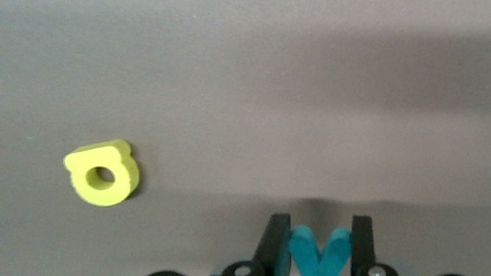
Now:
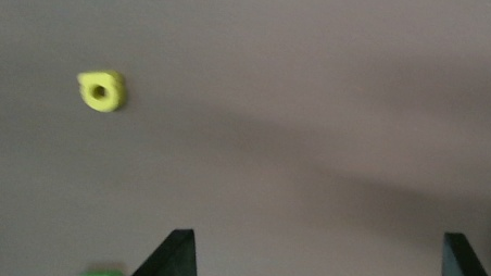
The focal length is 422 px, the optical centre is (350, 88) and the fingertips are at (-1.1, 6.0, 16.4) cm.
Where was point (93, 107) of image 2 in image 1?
[93, 201]
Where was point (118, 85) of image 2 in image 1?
[128, 161]
